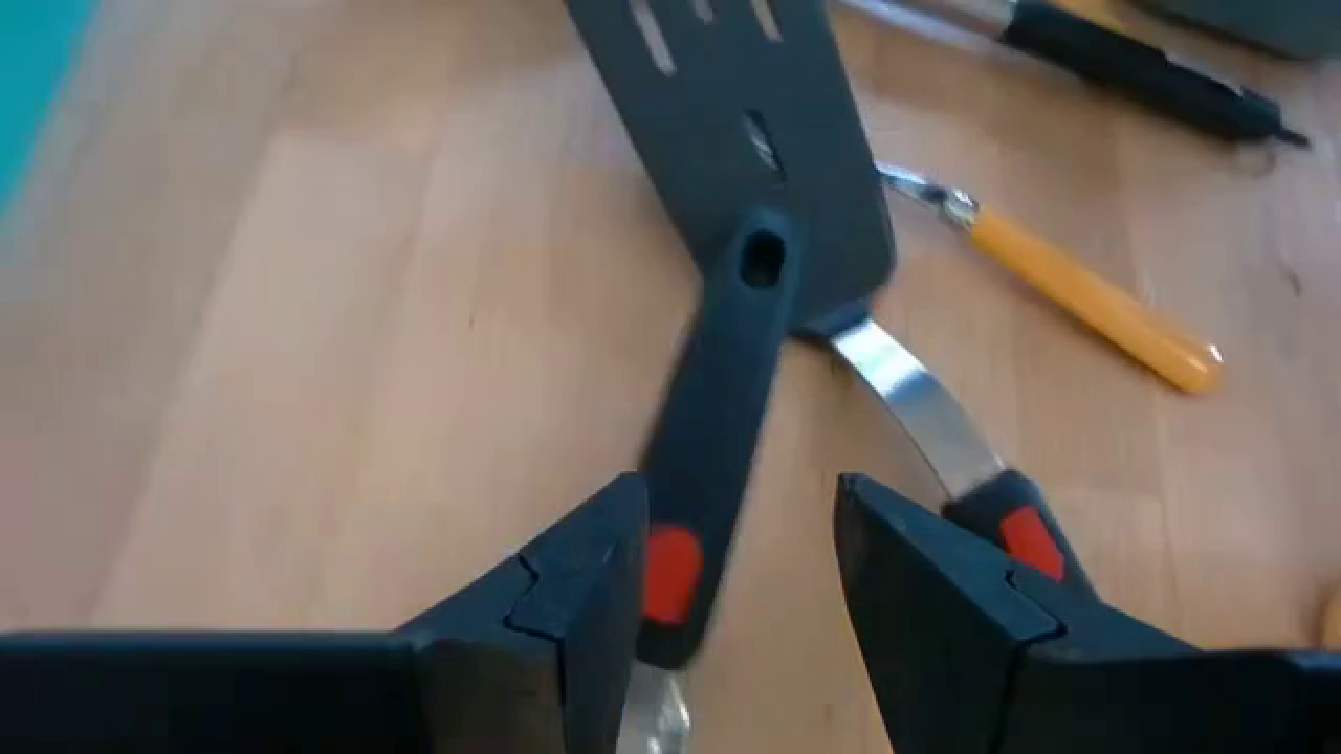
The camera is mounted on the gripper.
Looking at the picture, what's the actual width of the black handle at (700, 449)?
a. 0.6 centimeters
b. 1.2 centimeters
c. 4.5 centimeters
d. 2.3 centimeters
d
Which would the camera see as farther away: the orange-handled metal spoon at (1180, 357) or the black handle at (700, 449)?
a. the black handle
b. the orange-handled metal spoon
b
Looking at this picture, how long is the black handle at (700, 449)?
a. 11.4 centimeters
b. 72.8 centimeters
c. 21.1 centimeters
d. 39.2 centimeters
a
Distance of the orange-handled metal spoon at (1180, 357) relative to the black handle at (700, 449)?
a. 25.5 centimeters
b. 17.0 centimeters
b
